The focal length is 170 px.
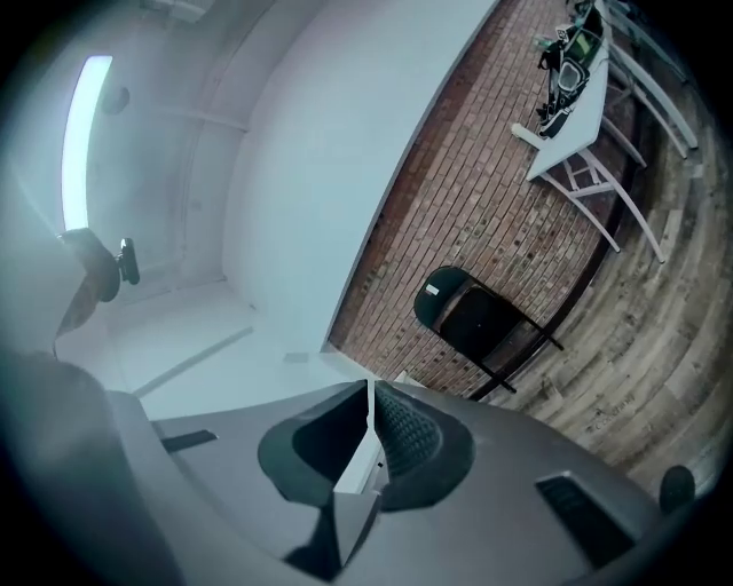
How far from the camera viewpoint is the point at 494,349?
37.07 inches

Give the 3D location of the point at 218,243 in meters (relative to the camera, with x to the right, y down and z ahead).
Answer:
(-1.762, -0.622, 1.563)

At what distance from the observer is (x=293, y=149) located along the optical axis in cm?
96.9

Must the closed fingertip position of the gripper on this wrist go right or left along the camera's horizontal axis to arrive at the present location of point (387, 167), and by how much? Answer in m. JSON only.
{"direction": "right", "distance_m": 0.100}

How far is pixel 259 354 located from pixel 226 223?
1.505m

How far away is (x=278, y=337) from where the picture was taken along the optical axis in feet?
4.993

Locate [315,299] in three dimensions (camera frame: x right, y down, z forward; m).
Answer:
(-0.428, 0.019, 1.303)

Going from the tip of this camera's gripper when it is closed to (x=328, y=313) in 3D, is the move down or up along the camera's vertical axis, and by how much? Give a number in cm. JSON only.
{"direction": "down", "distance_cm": 7.1}

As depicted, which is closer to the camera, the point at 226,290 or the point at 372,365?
the point at 372,365

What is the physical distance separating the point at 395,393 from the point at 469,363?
52.00 inches

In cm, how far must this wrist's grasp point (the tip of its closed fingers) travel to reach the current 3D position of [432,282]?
101.9

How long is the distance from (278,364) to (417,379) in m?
1.178

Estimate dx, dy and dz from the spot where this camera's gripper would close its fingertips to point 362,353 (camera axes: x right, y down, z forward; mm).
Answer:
(-65, 447, 1382)

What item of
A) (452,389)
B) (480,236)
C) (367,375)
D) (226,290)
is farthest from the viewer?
(226,290)

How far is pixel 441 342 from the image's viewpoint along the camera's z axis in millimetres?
1159

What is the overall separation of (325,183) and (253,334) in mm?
1436

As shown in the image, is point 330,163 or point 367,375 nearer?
point 330,163

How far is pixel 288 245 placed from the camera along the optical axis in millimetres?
1246

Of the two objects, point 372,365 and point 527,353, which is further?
point 372,365

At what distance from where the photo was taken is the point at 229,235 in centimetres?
155.2

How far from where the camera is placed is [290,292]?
1.395 m

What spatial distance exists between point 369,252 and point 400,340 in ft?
2.285

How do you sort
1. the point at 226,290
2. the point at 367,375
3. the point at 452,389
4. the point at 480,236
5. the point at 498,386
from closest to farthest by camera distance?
the point at 480,236 < the point at 498,386 < the point at 452,389 < the point at 367,375 < the point at 226,290

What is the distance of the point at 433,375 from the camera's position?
127.0 cm

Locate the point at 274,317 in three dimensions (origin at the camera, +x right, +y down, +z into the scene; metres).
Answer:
(-0.978, 0.211, 1.612)

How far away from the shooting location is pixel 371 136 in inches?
30.62

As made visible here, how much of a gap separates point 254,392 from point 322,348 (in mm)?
665
